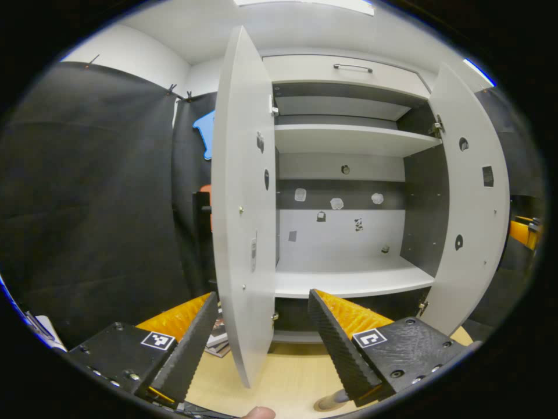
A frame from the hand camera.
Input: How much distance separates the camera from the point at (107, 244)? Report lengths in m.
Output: 0.504 m
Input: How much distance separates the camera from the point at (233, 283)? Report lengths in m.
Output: 0.151 m
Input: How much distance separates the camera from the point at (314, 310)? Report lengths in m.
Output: 0.125 m
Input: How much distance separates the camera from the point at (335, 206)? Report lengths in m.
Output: 0.649 m
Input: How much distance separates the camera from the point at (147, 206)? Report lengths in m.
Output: 0.719 m
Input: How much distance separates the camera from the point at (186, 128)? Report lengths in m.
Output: 0.905 m
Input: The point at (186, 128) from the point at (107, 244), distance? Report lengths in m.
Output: 0.832 m
